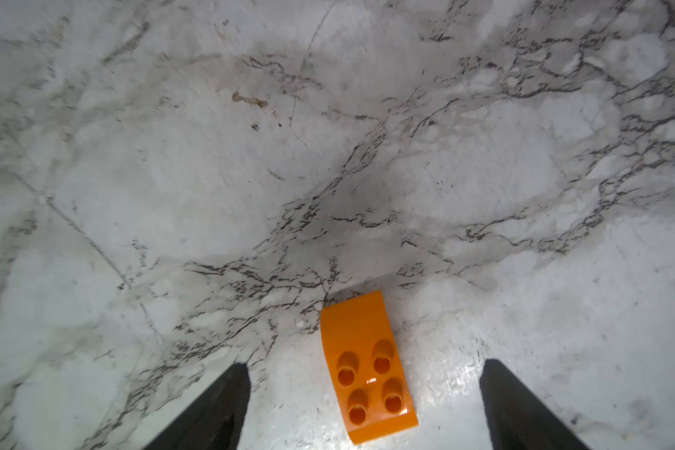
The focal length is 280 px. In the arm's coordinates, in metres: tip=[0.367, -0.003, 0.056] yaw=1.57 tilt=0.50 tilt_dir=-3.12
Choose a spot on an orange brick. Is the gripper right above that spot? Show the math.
Orange brick: pixel (366, 369)
Going straight down, the gripper lands at: (365, 350)
Gap right in the image ≈ 0.000 m
Gap up in the image ≈ -0.008 m
Image right, in the arm's axes = (cos(yaw), sin(yaw)) = (cos(1.57), sin(1.57)) = (0.001, 1.000)
Image up, in the arm's axes = (-sin(yaw), cos(yaw)) = (-1.000, 0.001)
Move = gap right · image right + gap up · image up = 0.000 · (0.001, 1.000) + (-0.008) · (-1.000, 0.001) = (0.008, 0.000) m
Target = tip + move = (0.367, -0.003) + (0.008, 0.000) = (0.375, -0.003) m
Length of the move = √(0.008² + 0.000²) = 0.008 m
Lined up (within 0.02 m)? 0.008 < 0.02, so yes
